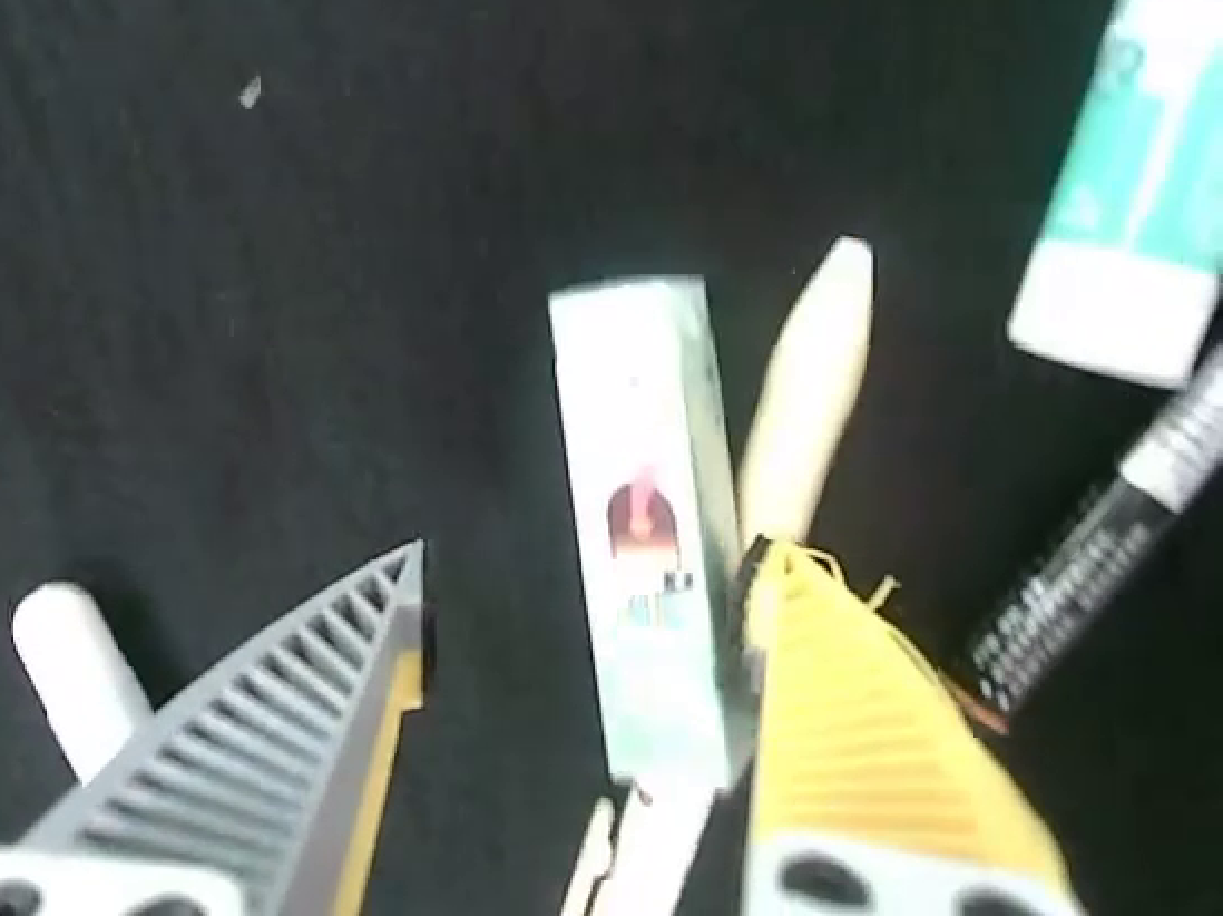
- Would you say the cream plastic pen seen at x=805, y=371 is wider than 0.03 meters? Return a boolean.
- false
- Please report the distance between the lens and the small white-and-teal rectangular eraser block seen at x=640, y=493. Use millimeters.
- 131 millimeters
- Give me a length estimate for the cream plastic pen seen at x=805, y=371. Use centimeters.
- 4.2 centimeters
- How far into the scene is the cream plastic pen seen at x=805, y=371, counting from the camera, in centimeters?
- 13.6 centimeters
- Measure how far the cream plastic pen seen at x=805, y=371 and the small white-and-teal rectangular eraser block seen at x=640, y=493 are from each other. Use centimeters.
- 2.8 centimeters
